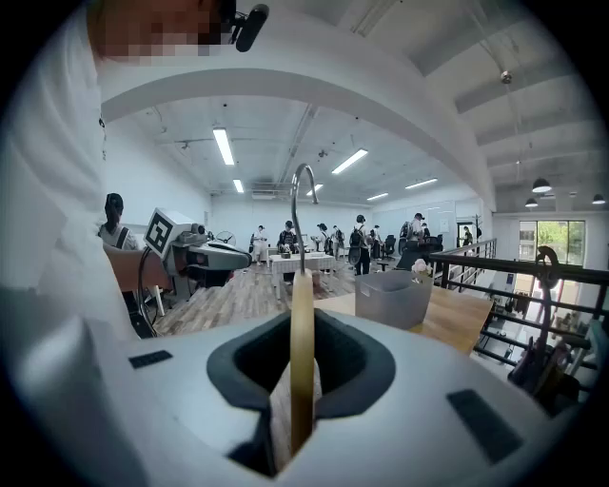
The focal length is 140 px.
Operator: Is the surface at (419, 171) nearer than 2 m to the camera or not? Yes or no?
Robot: no
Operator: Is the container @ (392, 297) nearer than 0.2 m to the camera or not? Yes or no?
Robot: no
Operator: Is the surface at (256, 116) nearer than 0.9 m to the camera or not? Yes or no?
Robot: no
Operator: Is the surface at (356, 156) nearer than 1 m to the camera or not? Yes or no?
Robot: no
